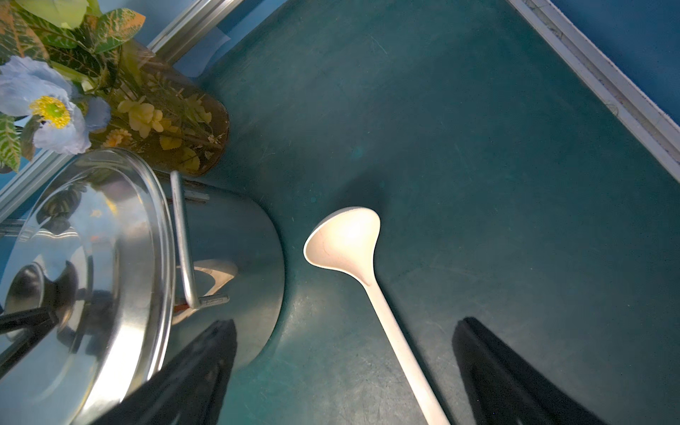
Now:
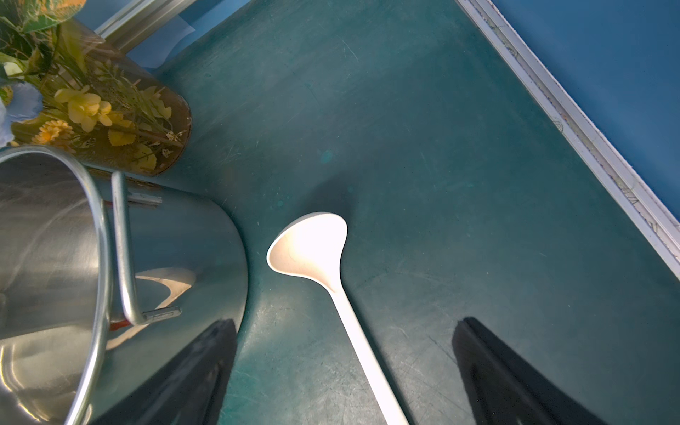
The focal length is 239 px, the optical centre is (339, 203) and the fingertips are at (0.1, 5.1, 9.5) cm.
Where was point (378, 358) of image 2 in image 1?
[414, 352]
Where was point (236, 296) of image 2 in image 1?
[273, 287]
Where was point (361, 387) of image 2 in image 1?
[397, 380]
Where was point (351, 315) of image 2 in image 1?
[385, 308]
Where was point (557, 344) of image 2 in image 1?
[613, 346]
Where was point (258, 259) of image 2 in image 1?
[294, 253]
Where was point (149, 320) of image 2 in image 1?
[202, 305]
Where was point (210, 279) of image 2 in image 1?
[251, 271]
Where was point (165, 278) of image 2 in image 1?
[212, 269]
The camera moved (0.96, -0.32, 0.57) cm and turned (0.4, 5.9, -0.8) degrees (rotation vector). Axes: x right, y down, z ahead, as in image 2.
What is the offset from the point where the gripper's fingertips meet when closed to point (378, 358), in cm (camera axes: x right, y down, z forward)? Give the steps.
Match in image 1: (414, 352)
Lens distortion: small
With the camera's turn undone = (414, 352) rotated by (-0.4, -5.9, 0.8) degrees = (386, 351)
Shift in x = 386 - 378 = 8 px, too small to triangulate
Depth ~ 26.4 cm
Right of the camera ~ 4.3 cm
Down from the camera ~ 16.0 cm
From the fingertips = (right, down, depth) - fingertips = (4.3, 16.0, 26.4) - (0.1, 5.1, 9.5) = (4.2, 10.9, 16.9) cm
Between the fingers? no
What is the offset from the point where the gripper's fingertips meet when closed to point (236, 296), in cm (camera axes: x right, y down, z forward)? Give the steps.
Match in image 1: (273, 287)
Lens distortion: small
With the camera's turn undone = (273, 287) rotated by (-0.4, -5.9, 0.8) degrees = (244, 291)
Shift in x = 244 - 236 = 8 px, too small to triangulate
Depth ~ 29.5 cm
Right of the camera ~ -12.8 cm
Down from the camera ~ 10.7 cm
From the fingertips = (right, down, depth) - fingertips = (-12.8, 10.7, 29.5) - (0.1, 5.1, 9.5) = (-12.9, 5.6, 20.0) cm
Between the fingers? no
